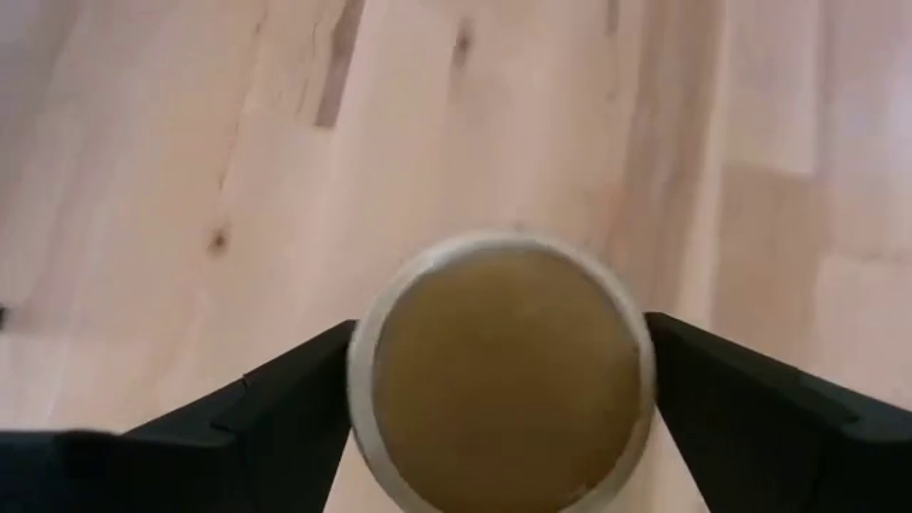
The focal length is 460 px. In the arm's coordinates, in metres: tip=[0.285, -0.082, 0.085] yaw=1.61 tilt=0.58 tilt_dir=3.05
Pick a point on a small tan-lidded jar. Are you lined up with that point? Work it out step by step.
Small tan-lidded jar: at (502, 364)
Spot straight below the gripper: (502, 342)
Offset right in the picture ≈ -0.003 m
Offset up in the picture ≈ -0.005 m
Picture right, in the arm's axes = (cos(yaw), sin(yaw)) = (cos(1.61), sin(1.61)) = (-0.039, 0.999)
Picture up, in the arm's axes = (-sin(yaw), cos(yaw)) = (-0.999, -0.039)
Move = offset right × picture right + offset up × picture up = -0.003 × (-0.039, 0.999) + (-0.005) × (-0.999, -0.039) = (0.005, -0.003) m
New position = tip + move = (0.285, -0.082) + (0.005, -0.003) = (0.290, -0.085) m
Length of the move = √(0.005² + (-0.003)²) = 0.006 m
Lined up (within 0.02 m)? 0.006 < 0.02, so yes
